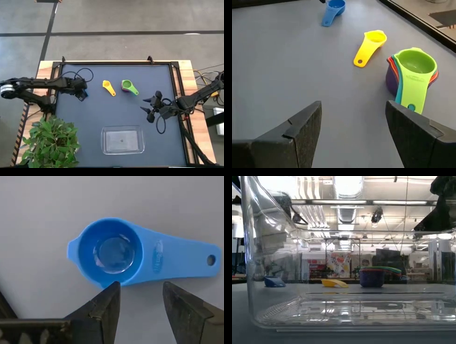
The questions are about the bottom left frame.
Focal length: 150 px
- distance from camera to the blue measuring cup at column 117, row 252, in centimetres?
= 14.9
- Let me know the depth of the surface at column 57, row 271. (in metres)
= 0.194
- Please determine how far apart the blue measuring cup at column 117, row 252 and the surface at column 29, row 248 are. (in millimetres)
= 124
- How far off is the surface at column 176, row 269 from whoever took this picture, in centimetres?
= 14.0
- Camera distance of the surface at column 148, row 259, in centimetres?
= 12.8
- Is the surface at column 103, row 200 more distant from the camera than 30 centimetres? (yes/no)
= No.
